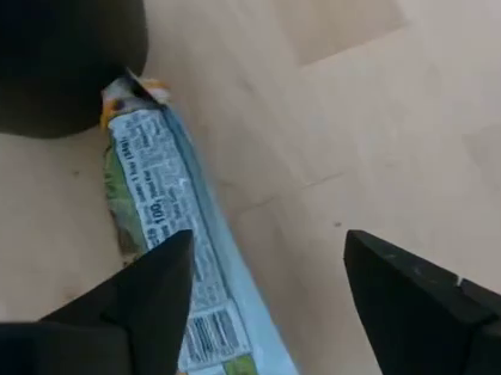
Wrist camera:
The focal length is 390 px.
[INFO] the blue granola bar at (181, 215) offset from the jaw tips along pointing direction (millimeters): 15
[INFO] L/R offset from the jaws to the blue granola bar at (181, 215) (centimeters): 2.7 to the left
